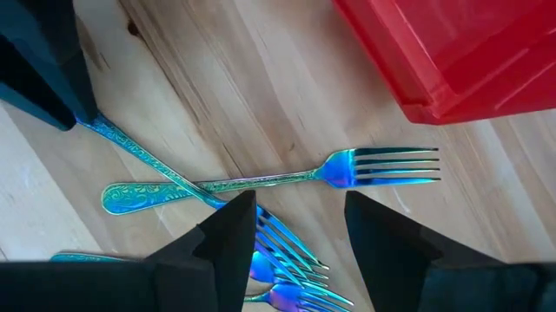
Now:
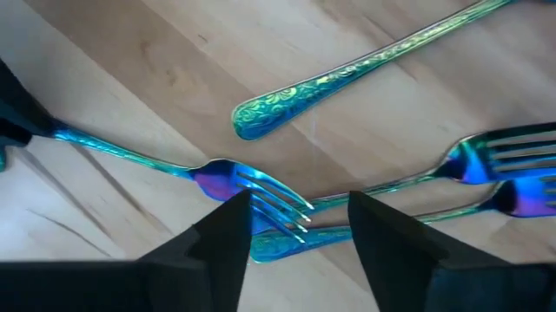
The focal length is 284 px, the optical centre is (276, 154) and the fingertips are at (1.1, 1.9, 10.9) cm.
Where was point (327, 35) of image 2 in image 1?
[194, 146]
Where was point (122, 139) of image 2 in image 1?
out of view
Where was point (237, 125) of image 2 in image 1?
[106, 199]
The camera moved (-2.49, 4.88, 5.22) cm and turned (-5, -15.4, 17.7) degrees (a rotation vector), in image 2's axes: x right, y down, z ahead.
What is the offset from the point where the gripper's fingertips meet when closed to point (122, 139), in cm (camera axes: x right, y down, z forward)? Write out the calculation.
In image 1: out of view, so can't triangulate
Depth ~ 16.3 cm
Right of the camera ~ -9.0 cm
Down from the camera ~ -0.9 cm
From the fingertips = (right, down, depth) - fingertips = (-9.0, -0.9, 16.3) - (1.1, 1.9, 10.9) = (-10.1, -2.8, 5.4) cm
Would closing now pinch that exact spot? no
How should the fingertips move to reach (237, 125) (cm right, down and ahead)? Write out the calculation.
In image 1: (106, 199)
Lens distortion: small
With the camera's turn undone = (106, 199) rotated by (5, 15.4, -17.7) degrees = (213, 204)
Disparity in y = 204 - 125 = 79 px
Pixels from centre = 204 - 154 = 50 px
Depth = (focal length * move down - pixels from centre * move ahead) / disparity = (284 * 4.88 - 50 * 5.22) / 79 = (1385.92 - 261) / 79 = 1124.92 / 79 = 14.2 cm
Right of the camera = (x - centre x) * depth / focal length = (237 - 276) * 14.2 / 284 = -1.9 cm
Down from the camera = (y - centre y) * depth / focal length = (125 - 154) * 14.2 / 284 = -1.4 cm
From the fingertips = (right, down, depth) - fingertips = (-1.9, -1.4, 14.2) - (1.1, 1.9, 10.9) = (-3.0, -3.3, 3.3) cm
Would closing now pinch that exact spot? no
